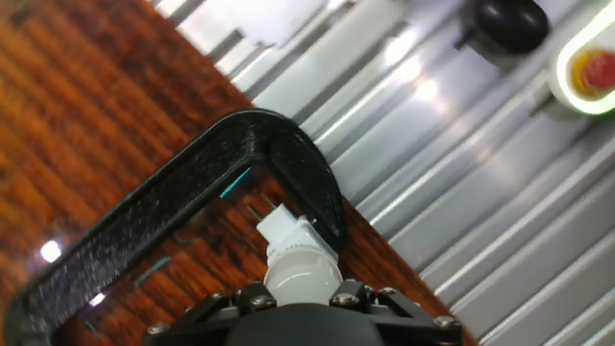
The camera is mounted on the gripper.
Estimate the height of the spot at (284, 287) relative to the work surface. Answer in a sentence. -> It's 12.8 cm up.
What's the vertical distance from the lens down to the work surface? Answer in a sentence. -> The camera is at 34.8 cm.
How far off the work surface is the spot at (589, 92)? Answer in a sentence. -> Its height is 3.6 cm.
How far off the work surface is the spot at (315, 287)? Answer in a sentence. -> It's 13.0 cm up.
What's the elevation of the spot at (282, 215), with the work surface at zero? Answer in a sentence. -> It's 1.7 cm up.
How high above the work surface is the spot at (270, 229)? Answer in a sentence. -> It's 1.7 cm up.
